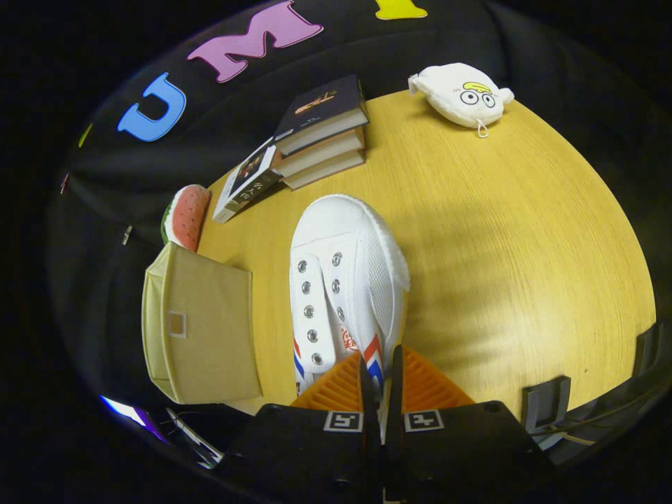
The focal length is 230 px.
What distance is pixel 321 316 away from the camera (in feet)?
0.45

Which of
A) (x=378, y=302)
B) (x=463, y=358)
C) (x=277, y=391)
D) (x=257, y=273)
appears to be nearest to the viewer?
(x=378, y=302)

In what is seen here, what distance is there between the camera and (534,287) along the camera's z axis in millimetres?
174

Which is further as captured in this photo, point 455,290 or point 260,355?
point 260,355

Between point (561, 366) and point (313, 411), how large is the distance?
0.25 m

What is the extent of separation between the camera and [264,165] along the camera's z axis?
423 mm

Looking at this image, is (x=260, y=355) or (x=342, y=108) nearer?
(x=342, y=108)

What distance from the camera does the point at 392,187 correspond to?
1.082ft

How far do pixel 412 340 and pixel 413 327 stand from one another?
0.02 metres

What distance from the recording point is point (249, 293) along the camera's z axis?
15.55 inches

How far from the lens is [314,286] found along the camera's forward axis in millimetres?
144

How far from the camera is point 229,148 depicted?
27.77 inches

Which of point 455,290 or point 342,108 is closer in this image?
point 455,290

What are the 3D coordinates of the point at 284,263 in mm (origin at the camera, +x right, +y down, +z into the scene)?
(-89, 22, 386)

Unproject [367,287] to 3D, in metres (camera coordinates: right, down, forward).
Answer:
(0.017, 0.022, 0.125)

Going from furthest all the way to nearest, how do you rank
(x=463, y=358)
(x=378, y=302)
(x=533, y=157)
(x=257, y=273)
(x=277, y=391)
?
(x=257, y=273), (x=277, y=391), (x=533, y=157), (x=463, y=358), (x=378, y=302)

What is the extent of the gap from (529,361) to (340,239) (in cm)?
23.5

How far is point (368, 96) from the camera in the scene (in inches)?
20.00

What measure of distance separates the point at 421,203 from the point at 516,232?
0.447ft

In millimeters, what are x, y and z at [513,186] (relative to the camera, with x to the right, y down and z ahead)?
(228, -106, 227)

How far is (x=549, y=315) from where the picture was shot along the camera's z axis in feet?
0.50

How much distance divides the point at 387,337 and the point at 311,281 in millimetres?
62

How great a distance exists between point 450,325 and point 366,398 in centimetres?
17.3
